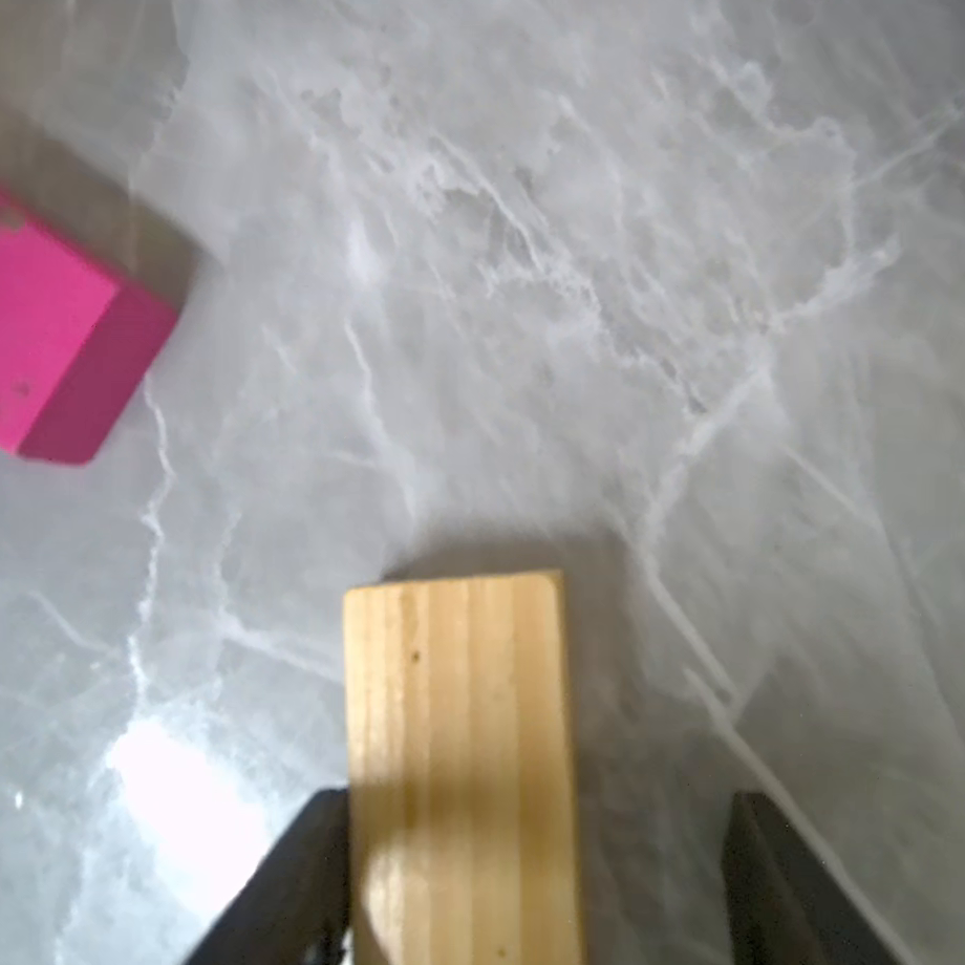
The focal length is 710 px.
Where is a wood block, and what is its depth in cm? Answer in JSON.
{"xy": [467, 871], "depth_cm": 8.7}
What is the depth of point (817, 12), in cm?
11.3
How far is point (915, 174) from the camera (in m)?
0.11
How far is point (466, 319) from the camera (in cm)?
11.3
